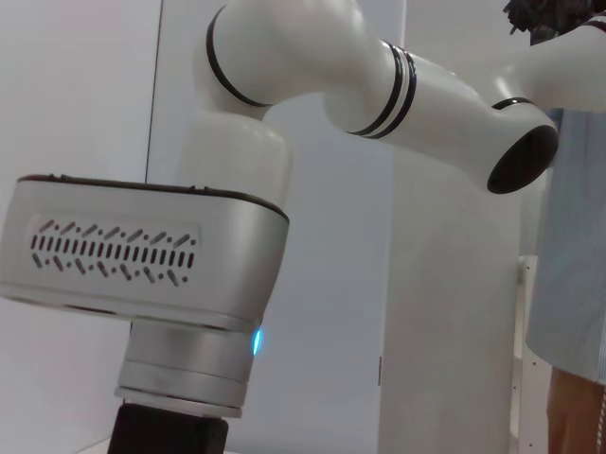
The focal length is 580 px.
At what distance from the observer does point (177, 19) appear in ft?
3.125

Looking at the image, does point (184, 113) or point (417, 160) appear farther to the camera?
point (417, 160)

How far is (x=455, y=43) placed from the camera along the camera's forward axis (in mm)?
1927

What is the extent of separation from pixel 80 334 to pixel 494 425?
4.839 ft

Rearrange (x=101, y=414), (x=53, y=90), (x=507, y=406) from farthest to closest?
(x=507, y=406), (x=101, y=414), (x=53, y=90)

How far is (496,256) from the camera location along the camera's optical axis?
1888 millimetres

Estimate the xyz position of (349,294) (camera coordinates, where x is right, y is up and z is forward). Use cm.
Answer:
(8.2, -10.1, 89.4)

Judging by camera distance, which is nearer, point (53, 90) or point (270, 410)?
point (53, 90)

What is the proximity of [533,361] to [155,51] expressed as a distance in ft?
4.720

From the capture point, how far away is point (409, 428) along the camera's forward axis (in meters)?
1.843

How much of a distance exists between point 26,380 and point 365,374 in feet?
1.534

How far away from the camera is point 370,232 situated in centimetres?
90.2

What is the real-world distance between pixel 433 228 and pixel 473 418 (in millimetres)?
616

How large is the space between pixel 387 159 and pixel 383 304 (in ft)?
0.748

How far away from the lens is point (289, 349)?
890 millimetres

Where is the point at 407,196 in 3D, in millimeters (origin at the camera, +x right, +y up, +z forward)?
(366, 112, 1907)

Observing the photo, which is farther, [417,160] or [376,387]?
[417,160]

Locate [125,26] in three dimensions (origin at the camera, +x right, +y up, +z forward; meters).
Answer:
(-0.250, 0.298, 0.849)

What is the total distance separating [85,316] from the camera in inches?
31.22

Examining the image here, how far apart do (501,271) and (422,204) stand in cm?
33.2

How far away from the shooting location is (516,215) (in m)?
1.900

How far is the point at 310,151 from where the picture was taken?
0.917 m

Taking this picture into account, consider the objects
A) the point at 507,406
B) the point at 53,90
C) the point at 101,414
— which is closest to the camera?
the point at 53,90
